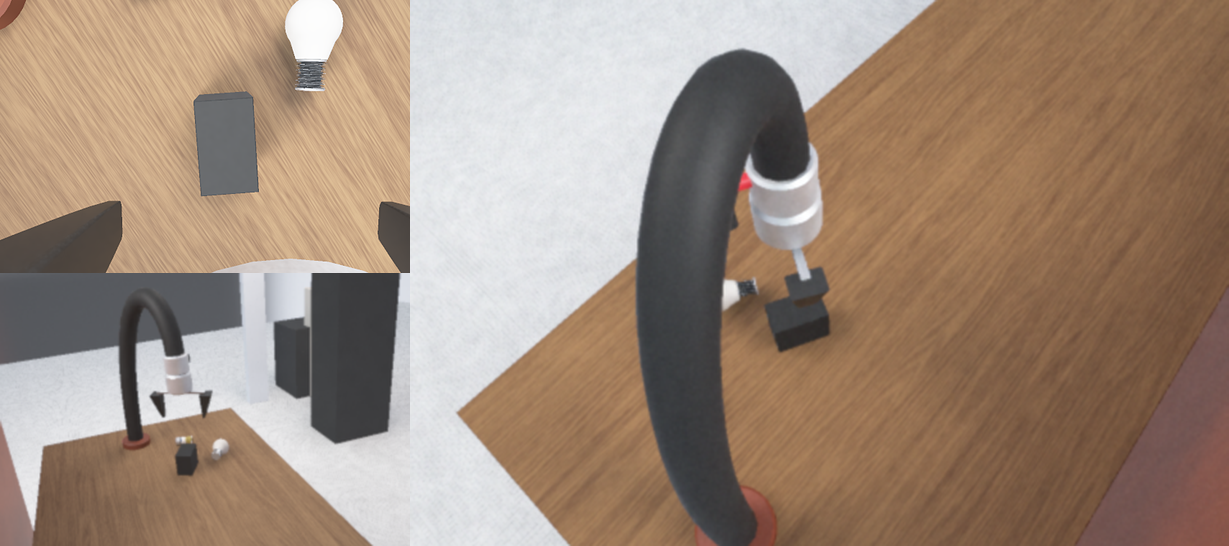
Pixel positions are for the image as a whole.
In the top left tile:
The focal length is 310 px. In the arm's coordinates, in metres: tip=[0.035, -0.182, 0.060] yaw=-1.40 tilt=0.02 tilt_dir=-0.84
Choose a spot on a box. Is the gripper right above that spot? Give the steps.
Box: at (226, 143)
Where the gripper would land: (238, 154)
Gap right in the picture ≈ -0.009 m
Gap up in the picture ≈ 0.009 m
Picture right, in the arm's axes = (cos(yaw), sin(yaw)) = (cos(-1.40), sin(-1.40)) = (0.170, -0.985)
Picture up, in the arm's axes = (-sin(yaw), cos(yaw)) = (0.985, 0.170)
Move = gap right × picture right + gap up × picture up = -0.009 × (0.170, -0.985) + 0.009 × (0.985, 0.170) = (0.007, 0.010) m
Target = tip + move = (0.035, -0.182) + (0.007, 0.010) = (0.042, -0.172) m
Distance to move = √(0.007² + 0.010²) = 0.012 m
Lined up (within 0.02 m)? 0.012 < 0.02, so yes
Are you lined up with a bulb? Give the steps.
Bulb: at (313, 37)
Where the gripper would land: (238, 154)
Gap right in the picture ≈ 0.059 m
Gap up in the picture ≈ 0.087 m
Picture right, in the arm's axes = (cos(yaw), sin(yaw)) = (cos(-1.40), sin(-1.40)) = (0.170, -0.985)
Picture up, in the arm's axes = (-sin(yaw), cos(yaw)) = (0.985, 0.170)
Move = gap right × picture right + gap up × picture up = 0.059 × (0.170, -0.985) + 0.087 × (0.985, 0.170) = (0.096, -0.043) m
Target = tip + move = (0.035, -0.182) + (0.096, -0.043) = (0.131, -0.225) m
Distance to move = √(0.096² + (-0.043)²) = 0.105 m
Lined up (within 0.02 m)? 0.105 ≥ 0.02, so no
